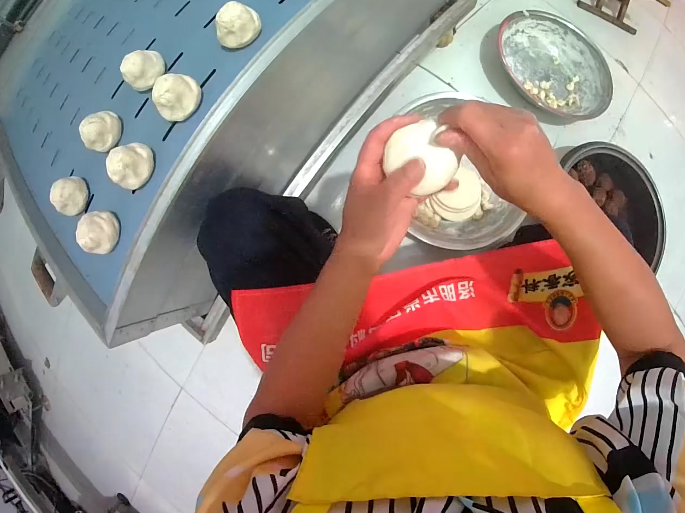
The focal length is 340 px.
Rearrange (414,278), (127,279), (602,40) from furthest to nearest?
(602,40), (414,278), (127,279)

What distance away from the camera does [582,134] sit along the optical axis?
77.0 cm

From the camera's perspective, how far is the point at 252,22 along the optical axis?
37.1cm

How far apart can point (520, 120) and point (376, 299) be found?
367mm

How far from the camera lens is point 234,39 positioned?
379 millimetres

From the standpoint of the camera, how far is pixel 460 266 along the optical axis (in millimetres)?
505

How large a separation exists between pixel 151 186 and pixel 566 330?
0.644 meters

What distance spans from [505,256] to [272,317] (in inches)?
14.03

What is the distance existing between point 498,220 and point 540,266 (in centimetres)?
34.3

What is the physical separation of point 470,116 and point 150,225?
1.262ft

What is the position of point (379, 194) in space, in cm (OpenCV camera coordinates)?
(3.0, -5.2, 27.7)

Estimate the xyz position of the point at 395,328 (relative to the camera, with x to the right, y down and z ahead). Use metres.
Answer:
(0.074, 0.103, 0.466)

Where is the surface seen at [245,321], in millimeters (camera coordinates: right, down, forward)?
(-132, 84, 429)

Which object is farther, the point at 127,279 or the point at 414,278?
the point at 414,278

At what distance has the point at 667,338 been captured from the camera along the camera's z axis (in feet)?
0.654

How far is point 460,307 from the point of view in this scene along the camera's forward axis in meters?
0.485

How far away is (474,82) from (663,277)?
94.6 cm

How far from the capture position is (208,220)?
43.5 cm

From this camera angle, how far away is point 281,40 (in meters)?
0.359

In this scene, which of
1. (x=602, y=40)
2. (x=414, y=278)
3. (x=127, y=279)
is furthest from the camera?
(x=602, y=40)

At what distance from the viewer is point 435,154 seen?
0.260m

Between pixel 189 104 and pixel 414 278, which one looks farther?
pixel 414 278
